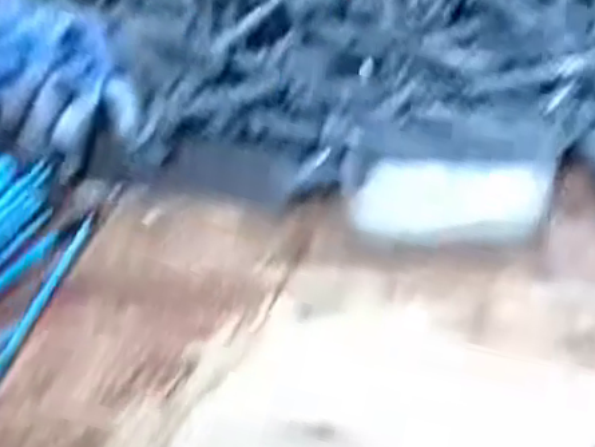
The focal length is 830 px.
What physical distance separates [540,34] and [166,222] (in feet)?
0.88

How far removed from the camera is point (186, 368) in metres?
0.45

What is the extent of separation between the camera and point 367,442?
15.33 inches

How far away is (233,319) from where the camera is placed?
0.47m

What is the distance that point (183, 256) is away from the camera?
0.52 meters

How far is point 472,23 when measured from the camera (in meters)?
0.56

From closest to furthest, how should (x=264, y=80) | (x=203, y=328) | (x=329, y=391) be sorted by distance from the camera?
(x=329, y=391), (x=203, y=328), (x=264, y=80)

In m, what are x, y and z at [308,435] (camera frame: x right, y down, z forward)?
(0.006, 0.100, 0.399)

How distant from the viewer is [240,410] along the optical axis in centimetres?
42.2

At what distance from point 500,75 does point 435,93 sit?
4.6 cm

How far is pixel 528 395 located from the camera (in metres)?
0.39

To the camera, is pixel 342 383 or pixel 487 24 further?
pixel 487 24

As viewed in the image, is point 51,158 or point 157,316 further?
point 51,158

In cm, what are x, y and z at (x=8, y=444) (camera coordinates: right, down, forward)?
(-13.0, 10.5, 43.0)

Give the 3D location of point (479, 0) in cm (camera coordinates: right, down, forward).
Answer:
(12.6, -15.5, 57.4)

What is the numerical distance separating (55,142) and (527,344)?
32.1cm

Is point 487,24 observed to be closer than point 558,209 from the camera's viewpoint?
No

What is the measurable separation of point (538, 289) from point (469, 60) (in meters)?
0.17

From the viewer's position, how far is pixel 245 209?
52.8cm

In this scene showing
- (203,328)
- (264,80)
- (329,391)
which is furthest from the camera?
(264,80)

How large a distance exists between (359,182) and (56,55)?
0.21m

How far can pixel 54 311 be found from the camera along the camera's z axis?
499mm

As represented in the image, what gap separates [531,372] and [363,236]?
14.0 cm
